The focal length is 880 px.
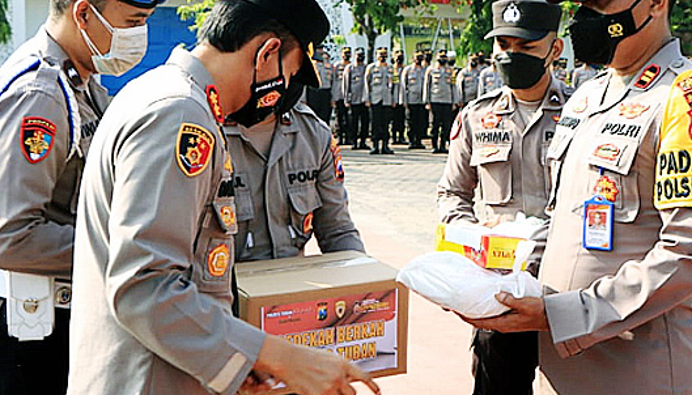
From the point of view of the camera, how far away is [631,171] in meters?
2.43

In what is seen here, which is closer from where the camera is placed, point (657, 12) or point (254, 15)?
point (254, 15)

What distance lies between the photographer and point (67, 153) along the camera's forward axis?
106 inches

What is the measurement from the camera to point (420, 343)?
18.9 ft

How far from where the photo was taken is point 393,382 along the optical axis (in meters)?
5.12

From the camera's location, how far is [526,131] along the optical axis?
394 cm

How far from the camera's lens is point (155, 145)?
1821mm

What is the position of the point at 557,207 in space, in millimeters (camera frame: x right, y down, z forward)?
(654, 30, 2707)

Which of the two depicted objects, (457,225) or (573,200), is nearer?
(573,200)

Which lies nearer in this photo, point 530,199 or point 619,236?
point 619,236

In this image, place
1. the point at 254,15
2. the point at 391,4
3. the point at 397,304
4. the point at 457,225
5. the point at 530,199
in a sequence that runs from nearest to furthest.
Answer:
the point at 254,15 → the point at 397,304 → the point at 457,225 → the point at 530,199 → the point at 391,4

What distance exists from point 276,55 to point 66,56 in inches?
42.1

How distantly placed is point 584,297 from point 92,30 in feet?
5.81

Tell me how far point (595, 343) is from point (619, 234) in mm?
312

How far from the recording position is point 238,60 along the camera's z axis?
211 cm

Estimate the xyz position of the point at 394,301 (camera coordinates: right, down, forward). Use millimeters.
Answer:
(140, 300, 2545)

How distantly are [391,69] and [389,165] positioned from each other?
397 cm

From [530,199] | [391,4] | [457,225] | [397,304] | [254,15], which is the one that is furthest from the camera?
[391,4]

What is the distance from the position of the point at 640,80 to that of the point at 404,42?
26.5 metres

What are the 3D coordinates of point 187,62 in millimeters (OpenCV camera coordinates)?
(-370, -317, 2070)

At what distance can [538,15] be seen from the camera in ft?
13.0

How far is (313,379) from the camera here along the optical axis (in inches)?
77.5

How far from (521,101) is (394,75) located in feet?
52.6
